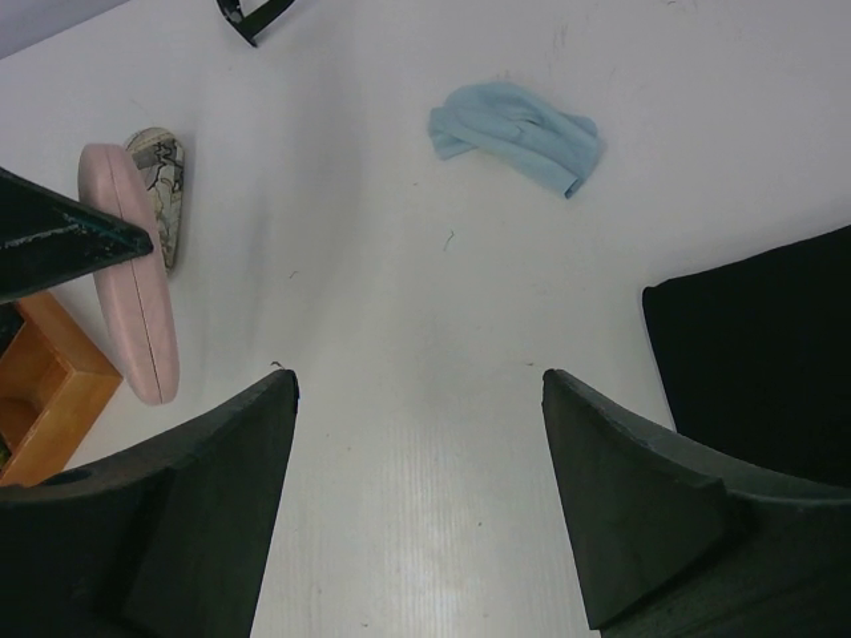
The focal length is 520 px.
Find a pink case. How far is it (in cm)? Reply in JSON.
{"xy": [134, 298], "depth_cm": 28.8}
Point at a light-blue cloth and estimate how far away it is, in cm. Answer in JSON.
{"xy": [500, 118], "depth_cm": 38.5}
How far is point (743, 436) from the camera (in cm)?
27.8
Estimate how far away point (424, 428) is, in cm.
36.1
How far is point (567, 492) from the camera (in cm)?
12.6
